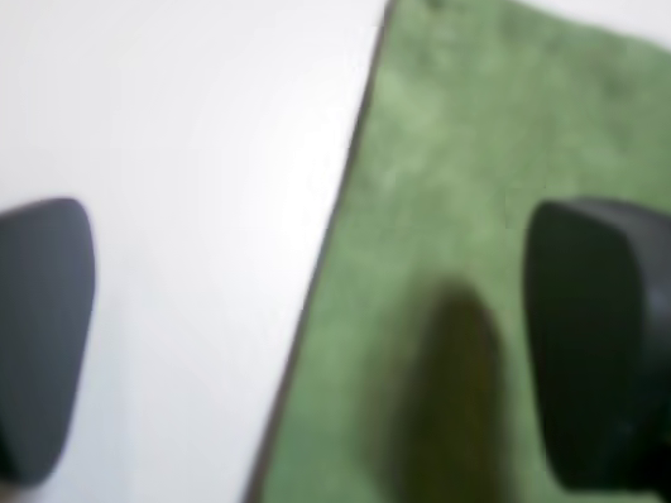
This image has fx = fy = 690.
Please compute the straight-line distance between the surface at (209, 144) and the surface at (497, 273).
[A] 22 cm [B] 7 cm [C] 12 cm
Answer: [B] 7 cm
Is the surface at (173, 434) farther from the camera than the surface at (418, 20), or is it the other way around?
[A] the surface at (173, 434) [B] the surface at (418, 20)
Answer: [B] the surface at (418, 20)
How much distance separates the camera from the surface at (209, 144)?
[A] 14 cm [B] 8 cm [C] 25 cm [D] 45 cm
Answer: [A] 14 cm
Please report the distance between the lens and the surface at (351, 242).
[A] 14 cm [B] 29 cm
Answer: [A] 14 cm
